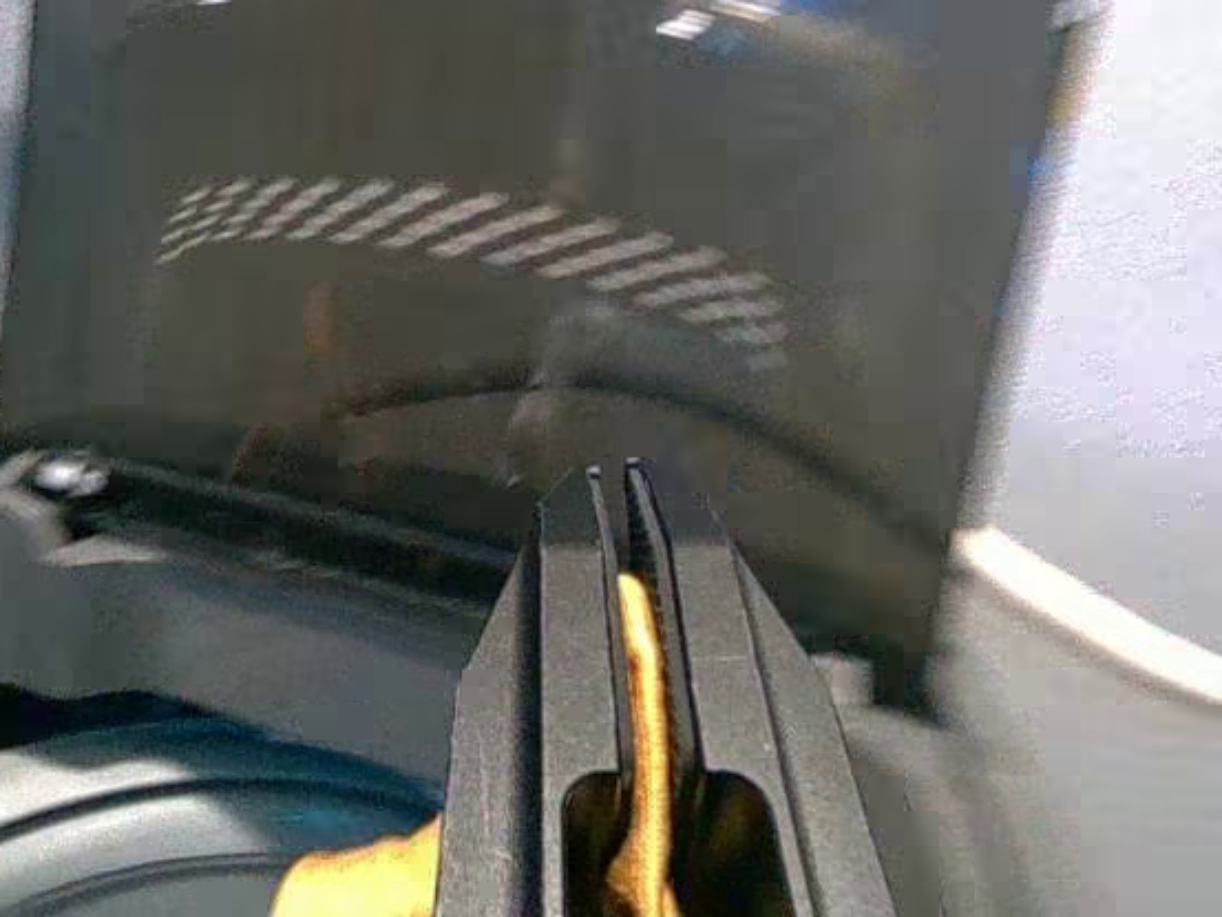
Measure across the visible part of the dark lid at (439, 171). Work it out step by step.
Physical size: about 40.9 cm
Edges: (33, 76), (1000, 304)
Size in pixels = sqrt((1000 - 33)^2 + (304 - 76)^2) = 994 px
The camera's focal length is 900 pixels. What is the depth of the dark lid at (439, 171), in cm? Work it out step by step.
Depth = focal length * physical size / size in pixels = 900 * 40.9 / 994 = 37.0 cm
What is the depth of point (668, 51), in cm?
32.6
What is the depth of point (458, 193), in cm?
35.7
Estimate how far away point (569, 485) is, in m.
0.09
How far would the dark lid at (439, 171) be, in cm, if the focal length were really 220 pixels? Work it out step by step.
Depth = focal length * physical size / size in pixels = 220 * 40.9 / 994 = 9.1 cm
